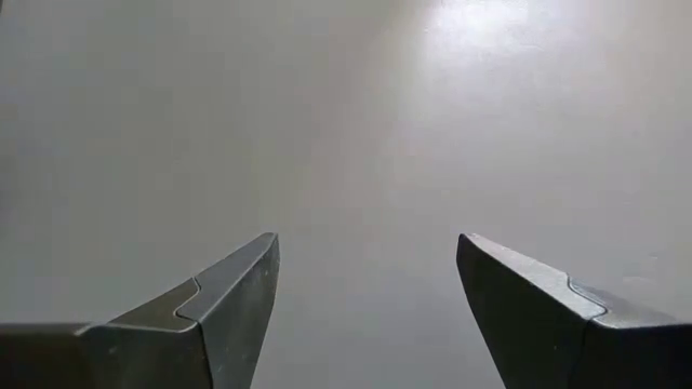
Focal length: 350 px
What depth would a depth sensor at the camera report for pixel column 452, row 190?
Pixel column 452, row 190 is at a depth of 20.6 cm.
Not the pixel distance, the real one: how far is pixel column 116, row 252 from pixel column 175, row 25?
The distance of pixel column 116, row 252 from pixel column 175, row 25 is about 15.8 cm.
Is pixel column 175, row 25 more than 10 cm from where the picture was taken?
yes
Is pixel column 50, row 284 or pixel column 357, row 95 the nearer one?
Of the two, pixel column 50, row 284 and pixel column 357, row 95, the one nearest the camera is pixel column 50, row 284.
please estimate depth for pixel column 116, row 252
Pixel column 116, row 252 is at a depth of 17.5 cm.
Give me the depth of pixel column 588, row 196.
From the viewpoint of this photo, pixel column 588, row 196 is 21.2 cm away.
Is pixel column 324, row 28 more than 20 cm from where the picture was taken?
yes
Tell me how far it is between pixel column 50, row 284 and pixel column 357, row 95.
The estimated distance from pixel column 357, row 95 to pixel column 50, row 284 is 19.4 cm.
